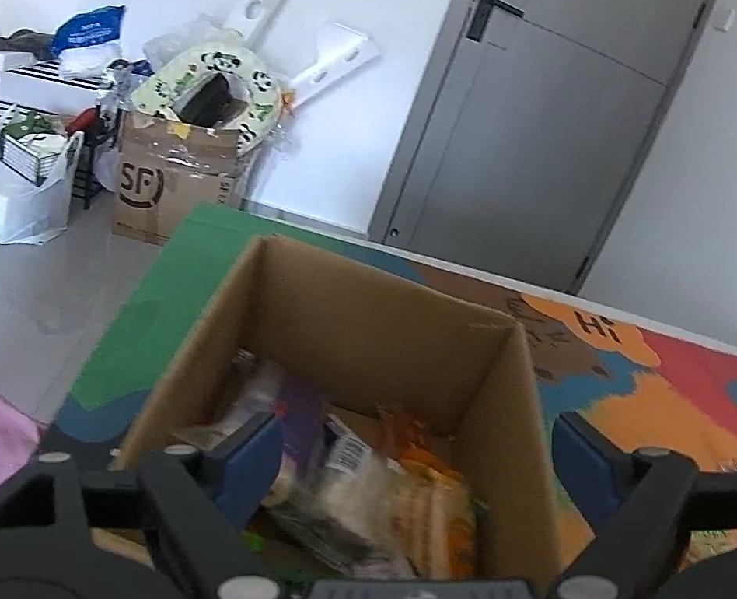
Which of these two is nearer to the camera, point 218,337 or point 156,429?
point 156,429

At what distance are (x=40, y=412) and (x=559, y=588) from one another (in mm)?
1312

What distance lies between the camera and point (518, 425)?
25.8 centimetres

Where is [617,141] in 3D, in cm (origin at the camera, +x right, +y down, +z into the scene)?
(88.9, -57.0, 189.0)

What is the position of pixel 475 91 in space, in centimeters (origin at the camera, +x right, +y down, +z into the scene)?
(34.8, -69.3, 181.9)

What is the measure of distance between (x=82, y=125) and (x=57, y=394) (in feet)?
3.029

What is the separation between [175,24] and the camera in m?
1.690

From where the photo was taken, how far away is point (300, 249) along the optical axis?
307 millimetres

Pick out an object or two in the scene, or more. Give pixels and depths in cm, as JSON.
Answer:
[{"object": "grey door", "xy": [574, 77], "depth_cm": 177.9}, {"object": "open cardboard box", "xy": [394, 327], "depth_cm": 32.0}]

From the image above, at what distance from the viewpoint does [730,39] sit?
1.472 metres

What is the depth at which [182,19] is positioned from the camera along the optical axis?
1683mm

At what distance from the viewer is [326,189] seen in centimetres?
200.2

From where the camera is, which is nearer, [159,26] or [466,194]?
[159,26]

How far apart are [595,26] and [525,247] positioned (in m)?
0.864

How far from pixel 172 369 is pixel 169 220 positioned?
1612 mm

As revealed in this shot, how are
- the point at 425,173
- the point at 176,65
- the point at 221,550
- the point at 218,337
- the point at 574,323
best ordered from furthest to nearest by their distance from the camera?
the point at 425,173 > the point at 176,65 > the point at 574,323 > the point at 218,337 > the point at 221,550

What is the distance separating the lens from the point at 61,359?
125.9 cm

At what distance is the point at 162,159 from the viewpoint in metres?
1.593
